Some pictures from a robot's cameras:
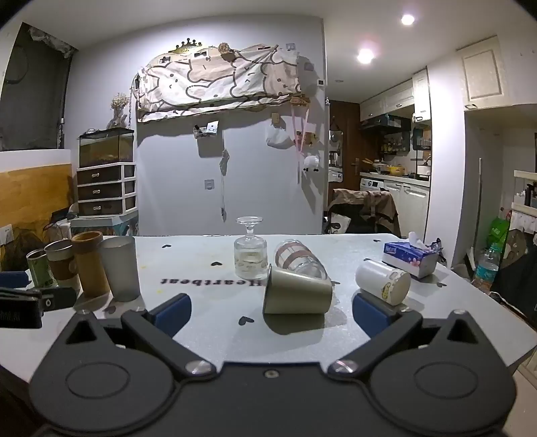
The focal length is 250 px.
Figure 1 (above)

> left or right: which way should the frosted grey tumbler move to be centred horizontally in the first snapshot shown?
right
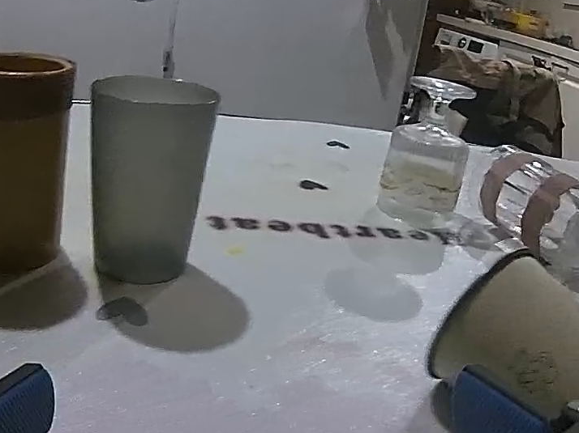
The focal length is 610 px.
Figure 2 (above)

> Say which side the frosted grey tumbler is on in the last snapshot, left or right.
left
